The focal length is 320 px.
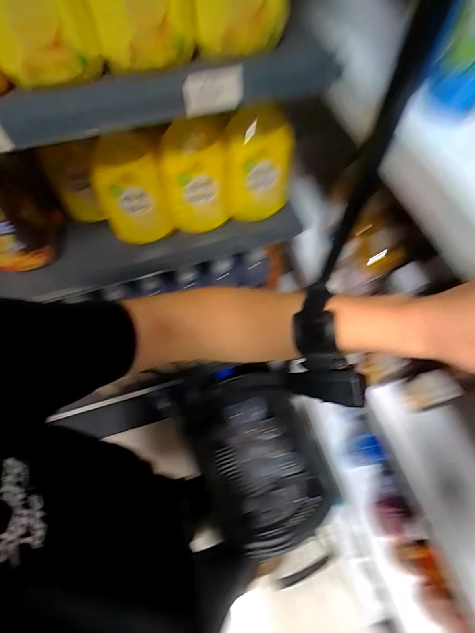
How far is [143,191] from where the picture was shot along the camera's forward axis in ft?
1.453

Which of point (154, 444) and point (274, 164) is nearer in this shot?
point (274, 164)

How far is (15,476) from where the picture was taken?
0.216m

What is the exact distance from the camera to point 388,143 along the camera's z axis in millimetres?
348

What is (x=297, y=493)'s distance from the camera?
1065 millimetres

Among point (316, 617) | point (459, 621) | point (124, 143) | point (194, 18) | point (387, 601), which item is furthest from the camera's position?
point (316, 617)

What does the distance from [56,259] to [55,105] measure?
266 mm

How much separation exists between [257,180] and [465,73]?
0.847 feet

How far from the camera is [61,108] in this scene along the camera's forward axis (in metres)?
0.311

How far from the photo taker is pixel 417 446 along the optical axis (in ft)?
1.753

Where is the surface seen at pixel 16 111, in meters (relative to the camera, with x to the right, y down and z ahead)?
(-0.209, -0.195, 0.305)

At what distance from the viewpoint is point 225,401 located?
1168 millimetres

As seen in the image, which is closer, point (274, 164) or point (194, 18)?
point (194, 18)

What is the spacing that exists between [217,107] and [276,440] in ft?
3.411

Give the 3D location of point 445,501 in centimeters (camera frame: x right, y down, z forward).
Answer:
(32.6, 29.0, 50.3)

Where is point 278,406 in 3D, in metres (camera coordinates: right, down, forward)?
(0.145, 0.323, 1.153)

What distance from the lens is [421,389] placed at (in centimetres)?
50.2

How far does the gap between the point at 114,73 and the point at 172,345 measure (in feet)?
0.929

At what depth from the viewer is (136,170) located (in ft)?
1.376

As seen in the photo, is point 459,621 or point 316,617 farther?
point 316,617

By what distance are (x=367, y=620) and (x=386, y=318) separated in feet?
4.123

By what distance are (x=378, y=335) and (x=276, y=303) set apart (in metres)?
0.086

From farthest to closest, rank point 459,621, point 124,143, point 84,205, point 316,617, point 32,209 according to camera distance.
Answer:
point 316,617
point 459,621
point 84,205
point 32,209
point 124,143
